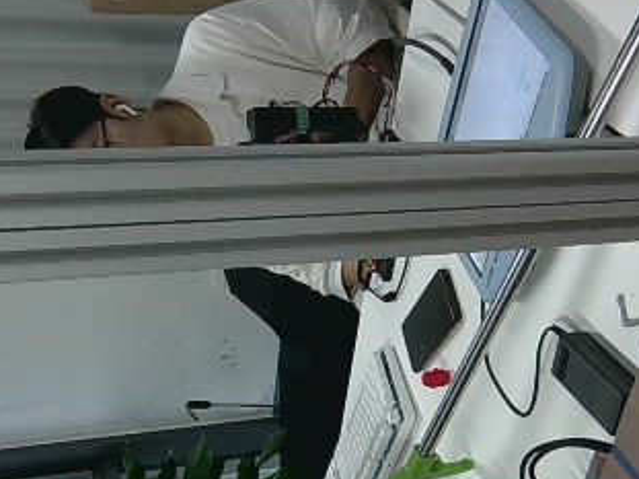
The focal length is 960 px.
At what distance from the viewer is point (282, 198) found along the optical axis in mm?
511

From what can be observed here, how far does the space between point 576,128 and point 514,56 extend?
11.0 cm

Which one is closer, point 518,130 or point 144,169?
point 144,169

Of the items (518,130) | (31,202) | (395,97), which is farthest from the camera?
(395,97)

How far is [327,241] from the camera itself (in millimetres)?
531

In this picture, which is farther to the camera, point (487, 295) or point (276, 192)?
point (487, 295)

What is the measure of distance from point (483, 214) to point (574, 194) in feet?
0.19

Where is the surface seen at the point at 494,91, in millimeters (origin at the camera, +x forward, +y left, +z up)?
(991, -179, 151)

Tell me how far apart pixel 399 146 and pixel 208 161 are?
4.35 inches

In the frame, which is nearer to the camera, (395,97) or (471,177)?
(471,177)

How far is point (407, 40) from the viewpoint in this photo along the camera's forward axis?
3.962ft

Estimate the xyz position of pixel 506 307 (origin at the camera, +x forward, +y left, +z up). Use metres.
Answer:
(0.928, -0.182, -0.066)

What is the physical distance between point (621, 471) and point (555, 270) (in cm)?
26.1

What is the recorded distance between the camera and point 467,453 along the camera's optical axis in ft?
3.76

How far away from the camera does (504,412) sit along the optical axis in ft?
3.48

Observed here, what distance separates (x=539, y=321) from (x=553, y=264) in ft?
0.22

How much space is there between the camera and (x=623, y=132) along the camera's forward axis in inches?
33.18

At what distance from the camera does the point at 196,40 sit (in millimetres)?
1620

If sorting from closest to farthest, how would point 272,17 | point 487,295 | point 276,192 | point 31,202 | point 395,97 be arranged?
point 31,202
point 276,192
point 487,295
point 395,97
point 272,17

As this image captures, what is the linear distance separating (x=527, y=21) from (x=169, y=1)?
2148mm

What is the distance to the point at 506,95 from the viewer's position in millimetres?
967

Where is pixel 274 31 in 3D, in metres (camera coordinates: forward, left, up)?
(1.590, 0.074, 0.338)

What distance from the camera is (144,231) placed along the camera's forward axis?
1.621ft
